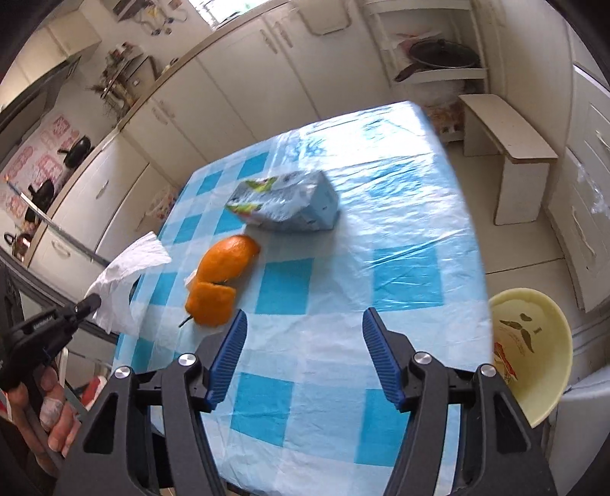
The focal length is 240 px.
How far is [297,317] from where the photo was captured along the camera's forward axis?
0.19 metres

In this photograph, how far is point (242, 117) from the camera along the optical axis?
100.7cm

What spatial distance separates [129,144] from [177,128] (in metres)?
0.41

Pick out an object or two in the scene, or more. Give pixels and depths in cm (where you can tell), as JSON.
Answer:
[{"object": "yellow bowl", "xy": [533, 355]}, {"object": "small white bench", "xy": [506, 152]}, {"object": "crushed drink carton", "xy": [286, 202], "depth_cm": 22.2}, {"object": "cloth", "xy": [381, 213], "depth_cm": 21.1}]

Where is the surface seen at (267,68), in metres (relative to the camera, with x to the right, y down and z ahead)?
(-0.165, -0.814, 0.772)

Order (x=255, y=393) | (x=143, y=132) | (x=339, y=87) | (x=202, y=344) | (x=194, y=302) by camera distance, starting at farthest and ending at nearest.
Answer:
1. (x=143, y=132)
2. (x=339, y=87)
3. (x=194, y=302)
4. (x=255, y=393)
5. (x=202, y=344)

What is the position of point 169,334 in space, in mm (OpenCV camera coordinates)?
(-173, 100, 252)

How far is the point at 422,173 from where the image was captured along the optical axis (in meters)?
0.21

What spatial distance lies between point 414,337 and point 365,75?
1037mm

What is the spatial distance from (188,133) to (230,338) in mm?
1383

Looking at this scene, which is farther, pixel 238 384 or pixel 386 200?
pixel 386 200

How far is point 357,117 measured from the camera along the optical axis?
322 millimetres

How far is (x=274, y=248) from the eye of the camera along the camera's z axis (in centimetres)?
24.9

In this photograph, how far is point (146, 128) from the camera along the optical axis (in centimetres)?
100.9

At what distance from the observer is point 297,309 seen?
198 mm

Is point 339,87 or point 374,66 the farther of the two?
point 339,87

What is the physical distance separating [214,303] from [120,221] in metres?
1.29

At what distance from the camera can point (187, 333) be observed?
0.784ft
